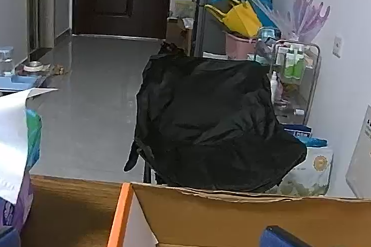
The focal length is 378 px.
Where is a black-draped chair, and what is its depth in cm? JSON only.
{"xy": [209, 124], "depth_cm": 134.6}
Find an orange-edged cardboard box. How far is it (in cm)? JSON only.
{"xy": [123, 245], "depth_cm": 24.0}
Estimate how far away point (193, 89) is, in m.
1.341
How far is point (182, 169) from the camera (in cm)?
121.4
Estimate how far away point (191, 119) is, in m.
1.346
